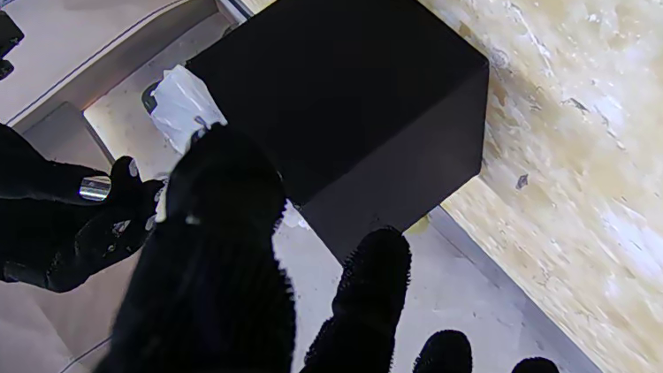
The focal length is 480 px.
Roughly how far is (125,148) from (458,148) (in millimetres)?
668

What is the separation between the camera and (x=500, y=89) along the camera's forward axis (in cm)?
30.3

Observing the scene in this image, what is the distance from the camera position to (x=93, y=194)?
30.3 cm

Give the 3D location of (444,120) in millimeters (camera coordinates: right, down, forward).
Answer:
(74, -42, 310)

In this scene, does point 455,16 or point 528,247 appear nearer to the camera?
point 455,16

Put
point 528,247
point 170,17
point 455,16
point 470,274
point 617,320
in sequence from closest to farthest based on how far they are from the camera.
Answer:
1. point 455,16
2. point 617,320
3. point 528,247
4. point 470,274
5. point 170,17

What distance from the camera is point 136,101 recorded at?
2.993ft

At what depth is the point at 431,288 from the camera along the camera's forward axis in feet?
2.00

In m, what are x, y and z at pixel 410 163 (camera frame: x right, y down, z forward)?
(0.054, -0.016, 0.324)

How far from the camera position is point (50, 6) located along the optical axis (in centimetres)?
100.1

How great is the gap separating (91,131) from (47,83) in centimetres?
12.6

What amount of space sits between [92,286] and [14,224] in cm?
43.8

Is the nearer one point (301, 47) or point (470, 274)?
point (301, 47)

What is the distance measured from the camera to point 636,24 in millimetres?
183

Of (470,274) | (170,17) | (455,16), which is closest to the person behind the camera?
(455,16)

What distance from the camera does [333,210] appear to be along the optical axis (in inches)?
12.00

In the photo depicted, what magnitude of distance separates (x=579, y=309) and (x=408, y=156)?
9.63 inches

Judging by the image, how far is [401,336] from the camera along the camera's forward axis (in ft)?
1.92

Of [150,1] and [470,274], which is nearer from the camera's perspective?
[470,274]

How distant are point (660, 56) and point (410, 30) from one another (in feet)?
0.54

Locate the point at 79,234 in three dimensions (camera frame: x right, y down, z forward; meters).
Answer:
(-0.148, 0.029, 0.303)

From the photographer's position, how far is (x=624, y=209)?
0.26m

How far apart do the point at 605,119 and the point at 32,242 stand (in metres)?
0.33
